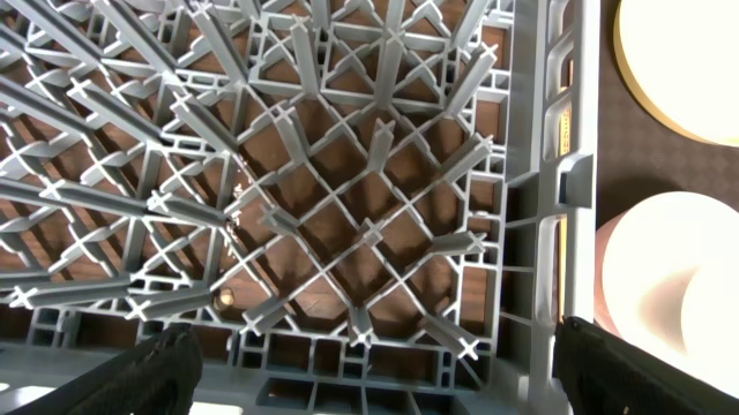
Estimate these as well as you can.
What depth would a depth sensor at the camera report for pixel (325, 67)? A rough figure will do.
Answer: Approx. 28 cm
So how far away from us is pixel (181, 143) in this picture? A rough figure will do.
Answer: Approx. 27 cm
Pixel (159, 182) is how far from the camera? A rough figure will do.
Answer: Approx. 27 cm
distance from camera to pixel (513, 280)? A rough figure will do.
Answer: Approx. 26 cm
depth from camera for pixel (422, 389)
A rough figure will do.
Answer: Approx. 25 cm
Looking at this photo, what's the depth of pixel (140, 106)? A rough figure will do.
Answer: Approx. 27 cm
